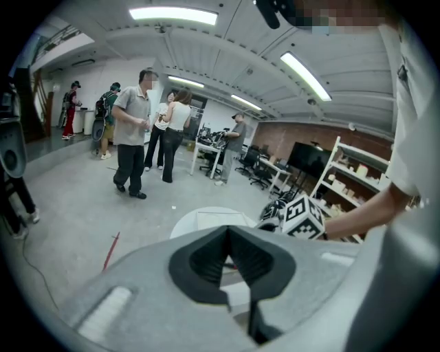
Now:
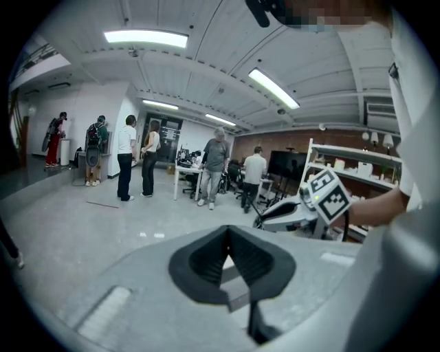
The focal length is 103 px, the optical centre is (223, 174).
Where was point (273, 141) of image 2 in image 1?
[299, 133]
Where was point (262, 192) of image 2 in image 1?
[278, 183]
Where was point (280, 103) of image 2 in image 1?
[311, 93]
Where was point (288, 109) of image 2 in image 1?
[319, 101]
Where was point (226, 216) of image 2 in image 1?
[239, 198]
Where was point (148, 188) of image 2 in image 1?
[167, 161]
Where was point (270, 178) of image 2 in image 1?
[288, 170]
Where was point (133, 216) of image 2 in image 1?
[149, 185]
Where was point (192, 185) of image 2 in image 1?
[210, 163]
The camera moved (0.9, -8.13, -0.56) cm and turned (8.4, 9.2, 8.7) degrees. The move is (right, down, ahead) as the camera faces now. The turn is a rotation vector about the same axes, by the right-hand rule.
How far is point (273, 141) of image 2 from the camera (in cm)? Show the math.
Same point in image 1: (299, 133)
Lens distortion: too large to triangulate
Depth ≈ 418.0 cm
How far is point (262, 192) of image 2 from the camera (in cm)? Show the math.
Same point in image 1: (278, 183)
Lens distortion: too large to triangulate
Depth ≈ 387.2 cm
